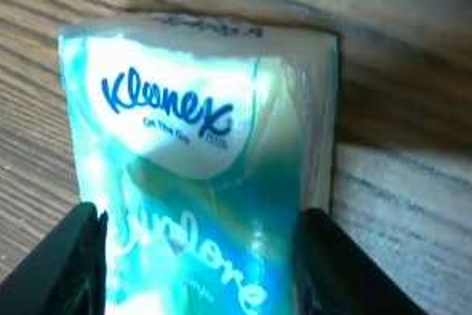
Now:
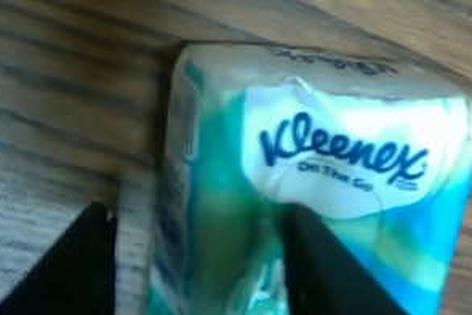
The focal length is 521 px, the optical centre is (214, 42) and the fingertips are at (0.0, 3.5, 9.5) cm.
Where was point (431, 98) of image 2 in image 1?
[246, 56]
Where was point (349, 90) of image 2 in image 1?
[169, 44]
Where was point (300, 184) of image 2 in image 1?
[144, 138]
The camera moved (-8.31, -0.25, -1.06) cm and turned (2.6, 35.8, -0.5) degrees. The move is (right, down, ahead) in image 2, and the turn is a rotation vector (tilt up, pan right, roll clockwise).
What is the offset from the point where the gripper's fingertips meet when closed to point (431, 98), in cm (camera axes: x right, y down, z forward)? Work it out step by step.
Same point in image 1: (246, 56)
Lens distortion: small
Corrected for the turn = (246, 56) rotated by (-2.6, -35.8, 0.5) degrees = (-116, 84)
Parallax in x = -116 - 431 = -547 px
Pixels from centre = -116 - 214 = -330 px
Depth = (focal length * move right - pixels from centre * move ahead) / parallax = (521 * (-8.31) - (-330) * (-1.06)) / (-547) = (-4329.51 - 349.8) / (-547) = -4679.31 / (-547) = 8.6 cm
Right of the camera = (x - centre x) * depth / focal length = (431 - 214) * 8.6 / 521 = 3.6 cm
Down from the camera = (y - centre y) * depth / focal length = (98 - 42) * 8.6 / 521 = 0.9 cm
Offset = (right, down, depth) - fingertips = (3.6, 0.9, 8.6) - (0.0, 3.5, 9.5) = (3.6, -2.6, -0.9) cm
Between the fingers? no
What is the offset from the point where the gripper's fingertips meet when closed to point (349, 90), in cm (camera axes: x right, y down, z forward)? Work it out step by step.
Same point in image 1: (169, 44)
Lens distortion: small
Corrected for the turn = (169, 44) rotated by (-2.6, -35.8, 0.5) degrees = (-235, 71)
Parallax in x = -235 - 349 = -584 px
Pixels from centre = -235 - 214 = -449 px
Depth = (focal length * move right - pixels from centre * move ahead) / parallax = (521 * (-8.31) - (-449) * (-1.06)) / (-584) = (-4329.51 - 475.94) / (-584) = -4805.45 / (-584) = 8.2 cm
Right of the camera = (x - centre x) * depth / focal length = (349 - 214) * 8.2 / 521 = 2.1 cm
Down from the camera = (y - centre y) * depth / focal length = (90 - 42) * 8.2 / 521 = 0.8 cm
Offset = (right, down, depth) - fingertips = (2.1, 0.8, 8.2) - (0.0, 3.5, 9.5) = (2.1, -2.7, -1.3) cm
Between the fingers? no
